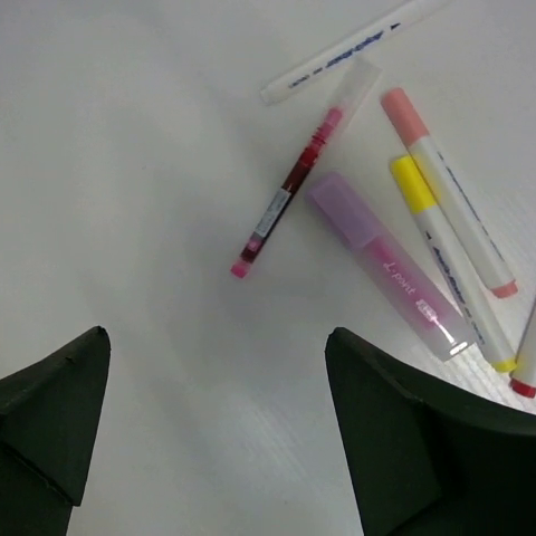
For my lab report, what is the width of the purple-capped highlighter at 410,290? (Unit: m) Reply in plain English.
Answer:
Just about 0.022 m.
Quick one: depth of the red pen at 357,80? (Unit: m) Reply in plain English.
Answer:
Somewhere near 0.245 m.
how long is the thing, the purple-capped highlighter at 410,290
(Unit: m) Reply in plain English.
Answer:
My estimate is 0.117 m.
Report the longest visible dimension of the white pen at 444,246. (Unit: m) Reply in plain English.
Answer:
Best guess, 0.123 m.
